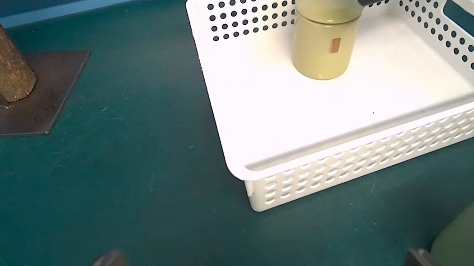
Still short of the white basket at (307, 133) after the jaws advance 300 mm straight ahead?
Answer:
no
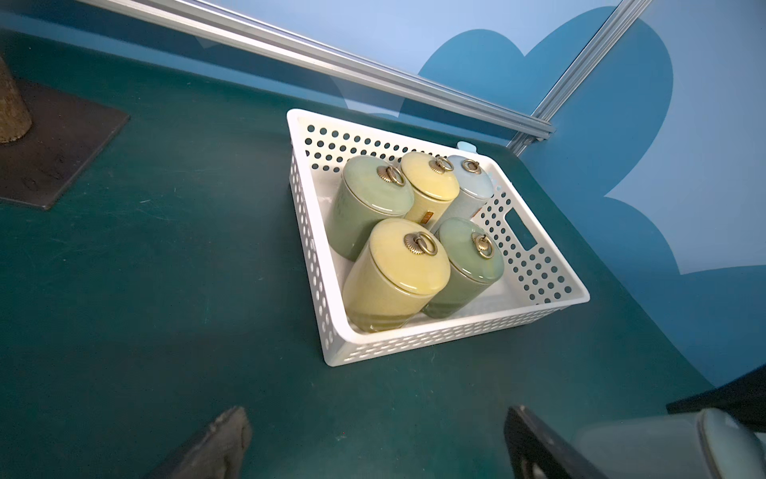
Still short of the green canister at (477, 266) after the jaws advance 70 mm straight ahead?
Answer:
yes
